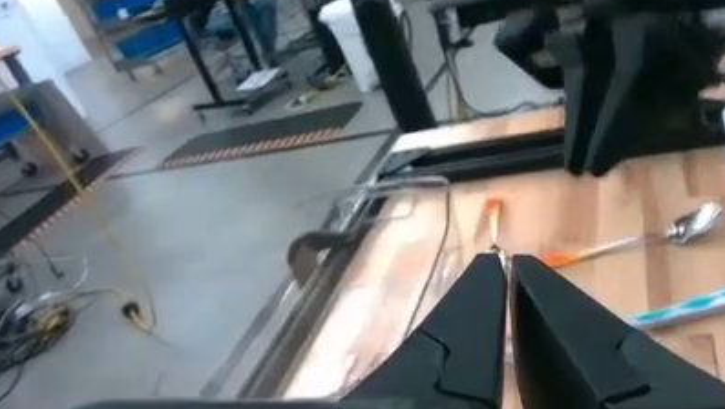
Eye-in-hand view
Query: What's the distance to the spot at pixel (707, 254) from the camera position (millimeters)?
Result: Approximately 467 millimeters.
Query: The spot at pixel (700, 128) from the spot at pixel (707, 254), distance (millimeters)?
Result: Estimated: 202 millimeters.
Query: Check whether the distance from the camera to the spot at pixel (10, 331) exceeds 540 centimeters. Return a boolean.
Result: false
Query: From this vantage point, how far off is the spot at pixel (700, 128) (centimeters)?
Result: Roughly 60.3 centimeters from the viewpoint.
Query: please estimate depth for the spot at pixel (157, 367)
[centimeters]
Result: I'd estimate 225.7 centimeters.
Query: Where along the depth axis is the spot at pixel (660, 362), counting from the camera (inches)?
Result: About 2.5 inches.
